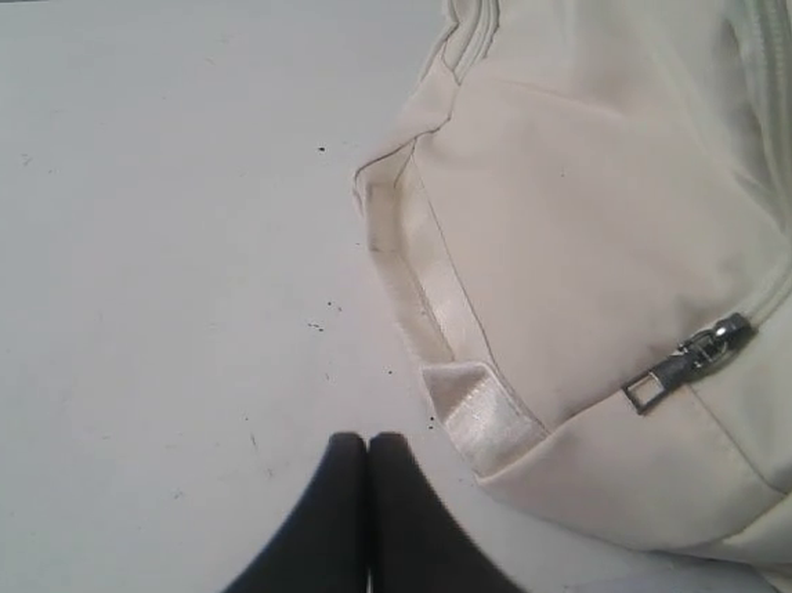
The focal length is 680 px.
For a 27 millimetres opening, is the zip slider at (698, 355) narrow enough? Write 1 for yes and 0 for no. 1
